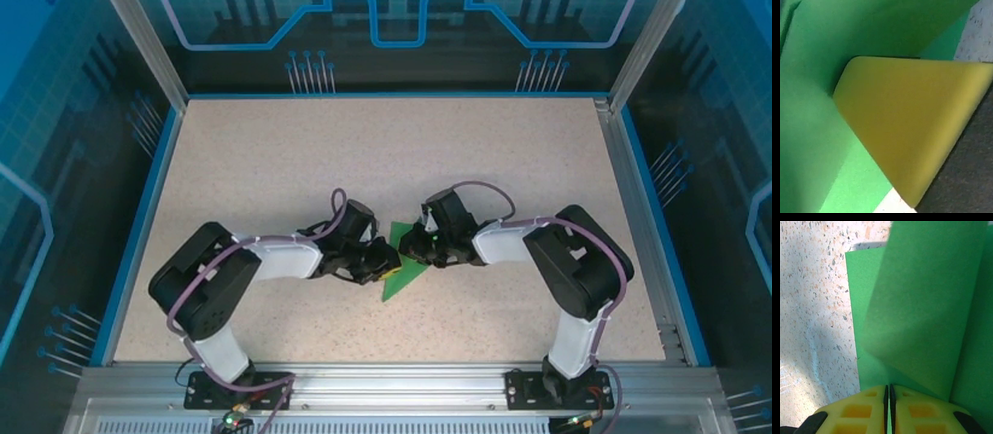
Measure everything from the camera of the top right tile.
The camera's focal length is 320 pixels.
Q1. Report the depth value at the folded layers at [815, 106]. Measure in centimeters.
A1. 9.0 centimeters.

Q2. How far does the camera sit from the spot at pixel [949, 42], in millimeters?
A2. 142 millimeters.

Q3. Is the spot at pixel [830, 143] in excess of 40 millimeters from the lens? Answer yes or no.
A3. Yes.

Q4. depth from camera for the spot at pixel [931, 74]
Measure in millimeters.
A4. 74 millimeters.

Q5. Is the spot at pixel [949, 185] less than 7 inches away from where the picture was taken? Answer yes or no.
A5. Yes.

